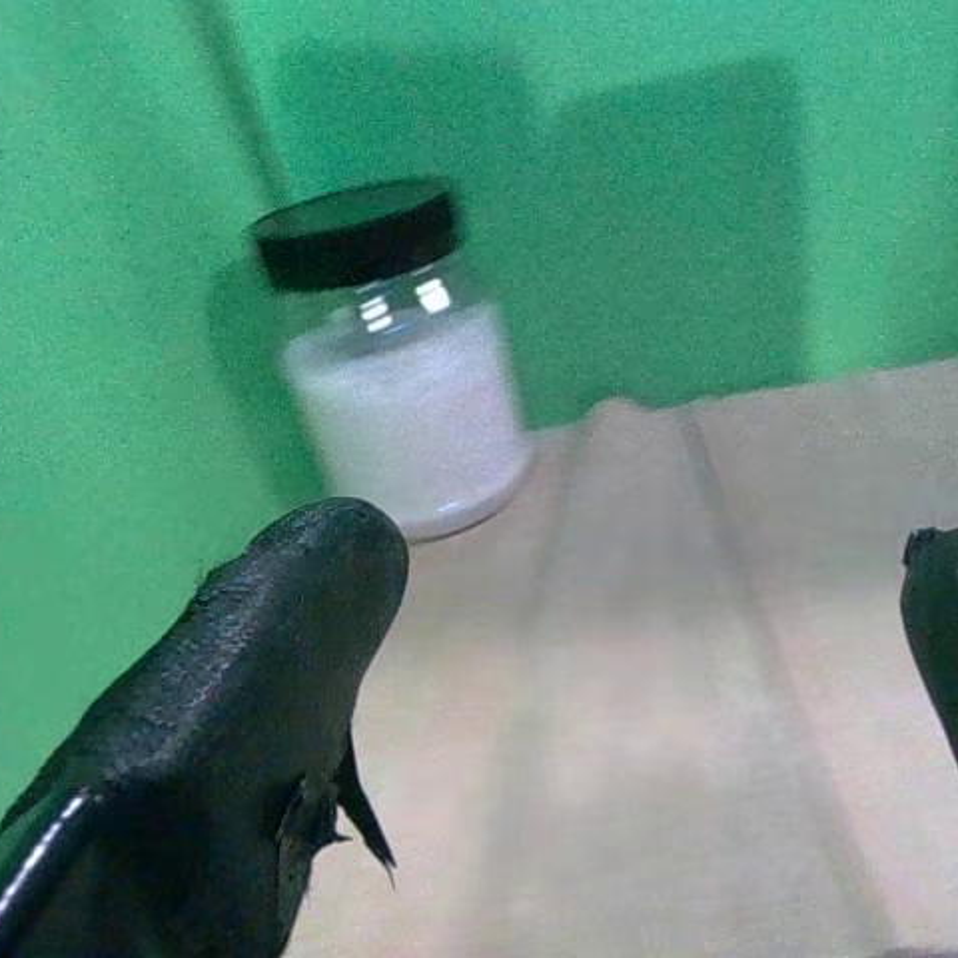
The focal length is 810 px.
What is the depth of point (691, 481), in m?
0.420
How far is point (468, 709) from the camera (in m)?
0.313
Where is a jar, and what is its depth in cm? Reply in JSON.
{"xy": [398, 360], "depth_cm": 37.5}
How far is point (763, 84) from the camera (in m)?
0.408
